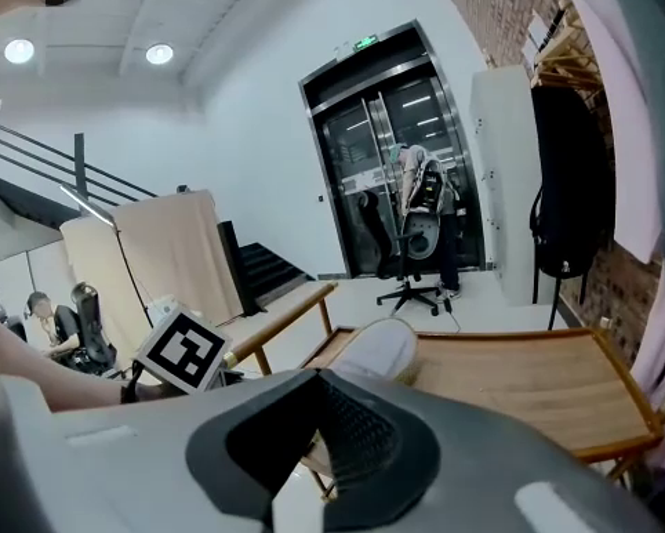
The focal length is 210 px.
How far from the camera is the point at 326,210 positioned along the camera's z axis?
10.207 ft

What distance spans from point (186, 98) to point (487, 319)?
6.509 m

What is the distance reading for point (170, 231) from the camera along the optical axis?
207.6 centimetres

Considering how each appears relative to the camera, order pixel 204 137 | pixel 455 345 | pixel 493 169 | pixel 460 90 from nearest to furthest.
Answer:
pixel 455 345 → pixel 493 169 → pixel 460 90 → pixel 204 137

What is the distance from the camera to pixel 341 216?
3.141m

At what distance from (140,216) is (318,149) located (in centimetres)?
251.7

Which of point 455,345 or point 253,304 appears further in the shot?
point 253,304

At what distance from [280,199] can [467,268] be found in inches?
117.47

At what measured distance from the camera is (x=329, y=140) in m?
2.912

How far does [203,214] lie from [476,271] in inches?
137.36

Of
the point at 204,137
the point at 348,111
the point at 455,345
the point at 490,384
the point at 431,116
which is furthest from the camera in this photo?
the point at 204,137

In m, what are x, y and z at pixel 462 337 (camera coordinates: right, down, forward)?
(0.291, 0.158, 0.413)

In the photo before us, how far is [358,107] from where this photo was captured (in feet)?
8.275

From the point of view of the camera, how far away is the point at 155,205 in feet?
6.327

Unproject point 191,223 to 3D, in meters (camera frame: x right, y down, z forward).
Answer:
(-1.756, -0.544, 2.259)

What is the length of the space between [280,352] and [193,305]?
54.11 inches

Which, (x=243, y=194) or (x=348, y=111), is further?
(x=243, y=194)

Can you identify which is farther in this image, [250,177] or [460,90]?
[250,177]

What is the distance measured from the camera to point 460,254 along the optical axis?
2.421 m

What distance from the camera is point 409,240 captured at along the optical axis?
165.0 centimetres

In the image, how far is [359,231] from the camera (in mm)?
3144

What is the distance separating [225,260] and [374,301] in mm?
1977

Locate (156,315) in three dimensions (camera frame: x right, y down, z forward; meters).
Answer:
(-1.815, 0.514, 1.732)
